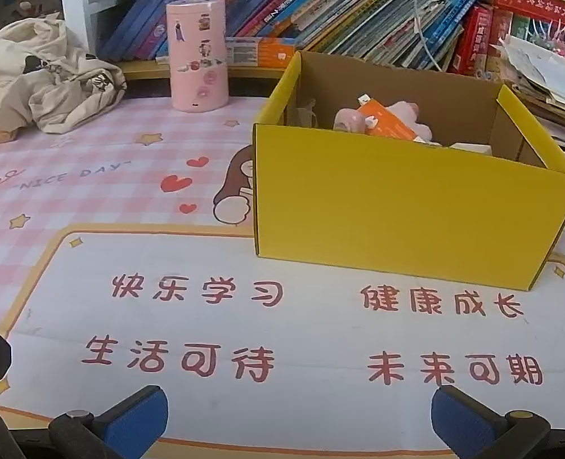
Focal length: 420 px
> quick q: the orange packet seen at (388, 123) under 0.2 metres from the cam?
No.
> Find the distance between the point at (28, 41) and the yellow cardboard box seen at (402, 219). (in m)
0.665 metres.
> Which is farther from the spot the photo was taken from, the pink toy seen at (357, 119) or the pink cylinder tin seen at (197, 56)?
The pink cylinder tin.
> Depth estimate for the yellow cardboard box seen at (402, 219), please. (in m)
0.299 metres.
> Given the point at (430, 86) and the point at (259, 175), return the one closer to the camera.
The point at (259, 175).
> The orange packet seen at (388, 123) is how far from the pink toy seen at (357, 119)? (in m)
0.031 metres.
